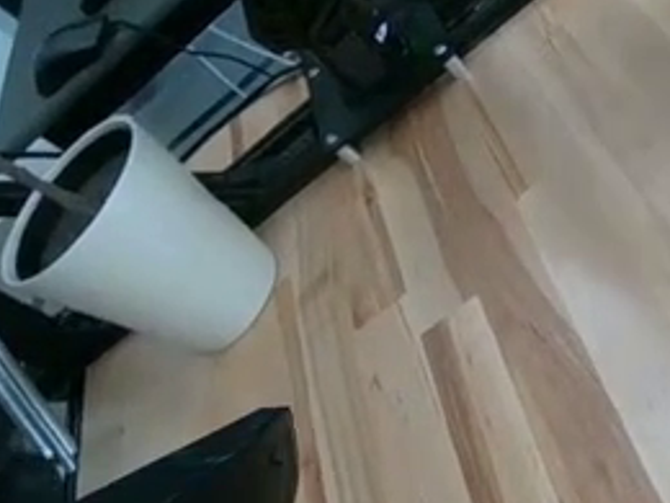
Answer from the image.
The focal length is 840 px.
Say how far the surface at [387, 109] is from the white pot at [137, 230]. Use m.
about 0.201 metres
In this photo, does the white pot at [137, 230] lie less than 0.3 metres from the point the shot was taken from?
nope
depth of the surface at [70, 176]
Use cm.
about 65.2 centimetres
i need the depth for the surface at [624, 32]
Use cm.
about 51.9 centimetres
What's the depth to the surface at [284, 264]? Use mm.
about 650 millimetres
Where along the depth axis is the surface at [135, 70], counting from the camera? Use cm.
about 101.9 centimetres
